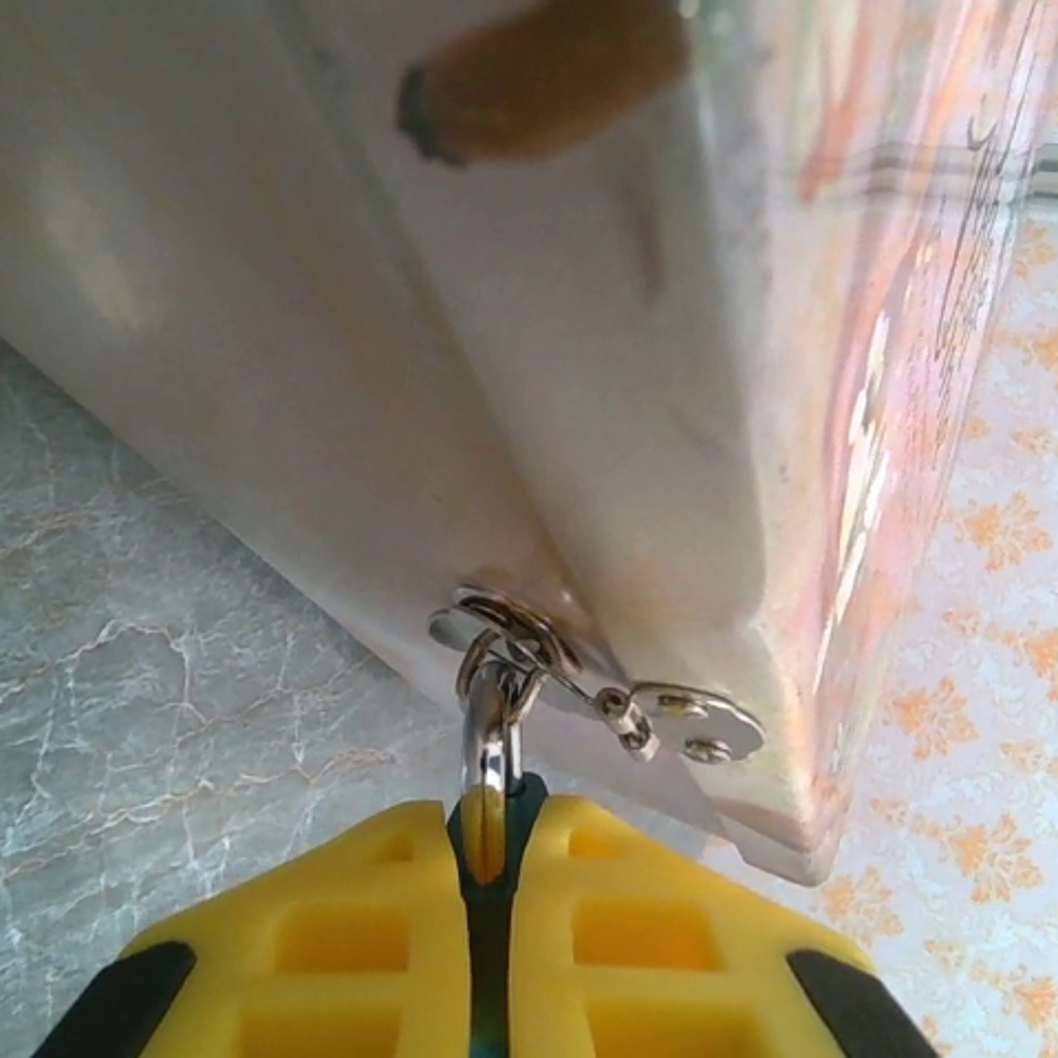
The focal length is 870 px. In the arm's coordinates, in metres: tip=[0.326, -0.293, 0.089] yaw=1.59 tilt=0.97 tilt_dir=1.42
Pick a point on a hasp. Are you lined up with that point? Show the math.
Hasp: at (543, 649)
Spot straight below the gripper: (79, 608)
Error right in the picture ≈ 0.013 m
Error up in the picture ≈ 0.018 m (as if seen from straight overhead; perspective puts the point's pixel below the landing spot)
Picture right, in the arm's axes = (cos(yaw), sin(yaw)) = (cos(1.59), sin(1.59)) = (-0.019, 1.000)
Picture up, in the arm's axes = (-sin(yaw), cos(yaw)) = (-1.000, -0.019)
Move = error right · picture right + error up · picture up = 0.013 · (-0.019, 1.000) + 0.018 · (-1.000, -0.019) = (-0.018, 0.013) m
Target = tip + move = (0.326, -0.293) + (-0.018, 0.013) = (0.308, -0.280) m
Distance to move = √((-0.018)² + 0.013²) = 0.022 m
Lined up (within 0.02 m)? 0.022 ≥ 0.02, so no
